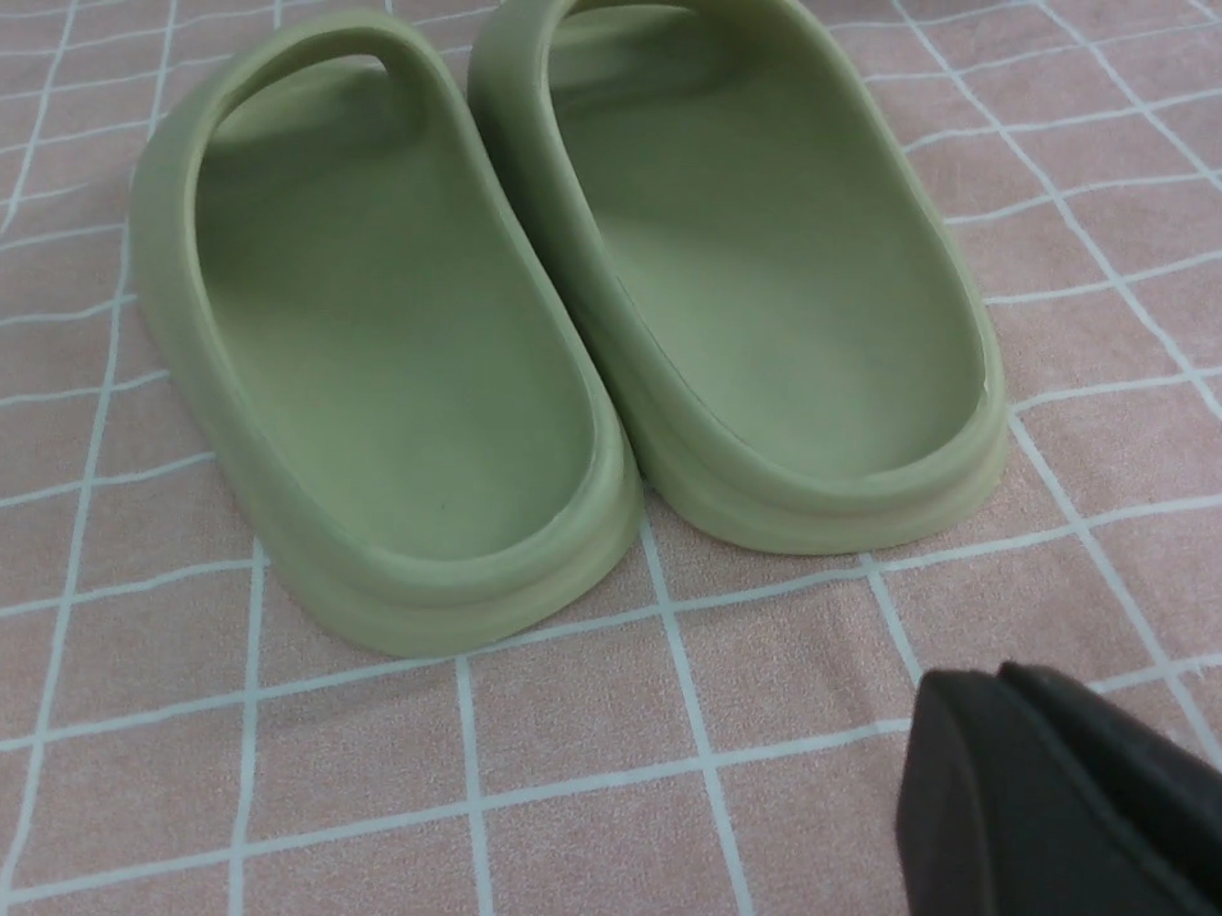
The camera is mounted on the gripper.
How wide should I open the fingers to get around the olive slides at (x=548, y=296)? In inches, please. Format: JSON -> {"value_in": 3.8}
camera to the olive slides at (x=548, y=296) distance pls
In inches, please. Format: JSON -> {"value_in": 11.6}
